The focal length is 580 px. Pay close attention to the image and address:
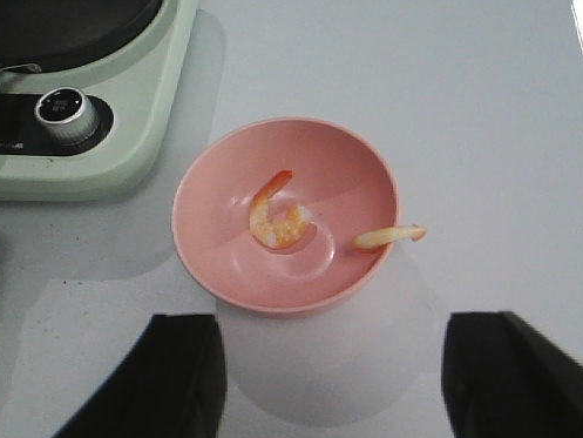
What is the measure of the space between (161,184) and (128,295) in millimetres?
86

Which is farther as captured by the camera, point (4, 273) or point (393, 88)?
point (393, 88)

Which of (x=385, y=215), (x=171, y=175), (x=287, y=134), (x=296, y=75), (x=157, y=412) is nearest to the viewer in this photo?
(x=157, y=412)

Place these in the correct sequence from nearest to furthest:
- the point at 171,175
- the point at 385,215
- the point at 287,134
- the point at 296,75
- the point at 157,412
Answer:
the point at 157,412 → the point at 385,215 → the point at 287,134 → the point at 171,175 → the point at 296,75

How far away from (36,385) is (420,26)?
39.6 cm

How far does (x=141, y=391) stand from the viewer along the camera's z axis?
0.091 m

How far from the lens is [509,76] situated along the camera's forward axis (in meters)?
0.455

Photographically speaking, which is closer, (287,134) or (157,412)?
(157,412)

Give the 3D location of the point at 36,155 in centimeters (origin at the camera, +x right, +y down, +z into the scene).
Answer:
(-16.0, -4.0, 37.3)

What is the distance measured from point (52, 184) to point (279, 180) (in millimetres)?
144

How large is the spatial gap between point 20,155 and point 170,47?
0.408 feet

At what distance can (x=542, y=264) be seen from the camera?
1.224 feet

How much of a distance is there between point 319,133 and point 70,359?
0.210 metres

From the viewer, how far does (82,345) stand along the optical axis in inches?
14.69

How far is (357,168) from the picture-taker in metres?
0.375

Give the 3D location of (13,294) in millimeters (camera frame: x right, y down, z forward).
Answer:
(-182, 49, 394)

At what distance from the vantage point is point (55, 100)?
369mm

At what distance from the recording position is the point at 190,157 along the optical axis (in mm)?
440

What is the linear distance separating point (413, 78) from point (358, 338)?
22.2cm

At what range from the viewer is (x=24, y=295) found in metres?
0.393

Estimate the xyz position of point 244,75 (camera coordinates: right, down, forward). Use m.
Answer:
(-0.039, -0.118, 0.476)

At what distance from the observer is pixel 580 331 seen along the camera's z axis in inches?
13.77

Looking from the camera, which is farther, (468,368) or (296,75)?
(296,75)
